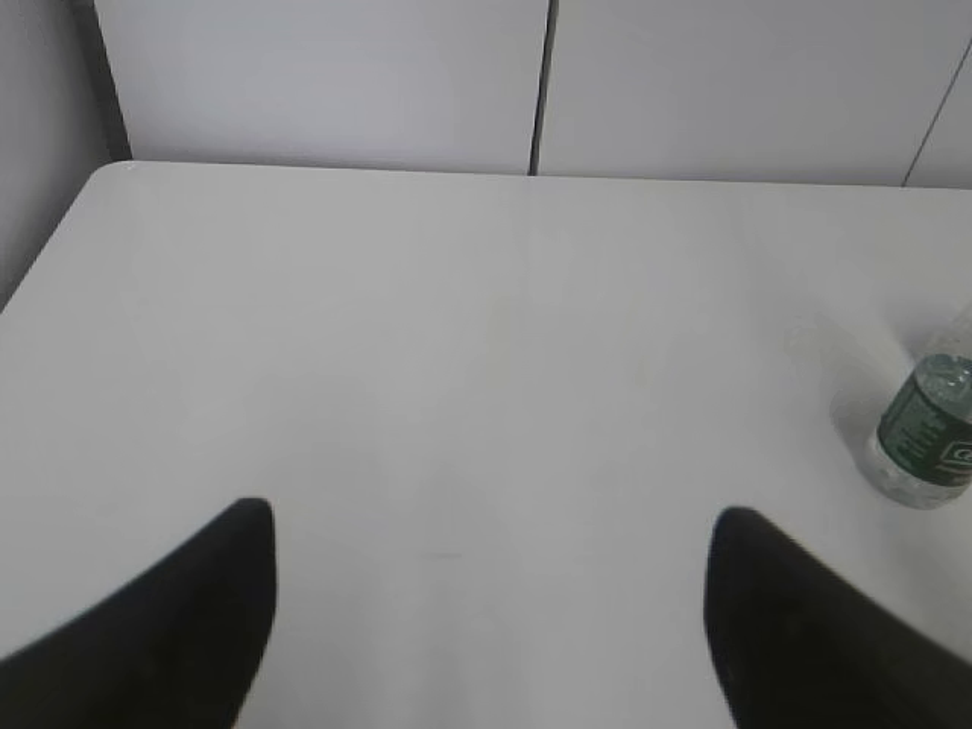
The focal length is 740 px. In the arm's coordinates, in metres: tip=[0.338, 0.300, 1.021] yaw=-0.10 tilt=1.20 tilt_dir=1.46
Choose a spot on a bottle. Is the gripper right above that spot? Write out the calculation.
Bottle: pixel (927, 430)
Going straight down, the gripper lands: below the picture
Error right in the picture ≈ 0.251 m
Error up in the picture ≈ 0.214 m
Picture right, in the arm's axes = (cos(yaw), sin(yaw)) = (cos(-0.10), sin(-0.10)) = (0.995, -0.100)
Picture up, in the arm's axes = (-sin(yaw), cos(yaw)) = (0.100, 0.995)
Move = error right * picture right + error up * picture up = 0.251 * (0.995, -0.100) + 0.214 * (0.100, 0.995) = (0.271, 0.188) m
Target = tip + move = (0.338, 0.300) + (0.271, 0.188) = (0.609, 0.488) m
Length of the move = sqrt(0.271^2 + 0.188^2) = 0.330 m
Lined up (within 0.02 m)? 0.330 >= 0.02, so no
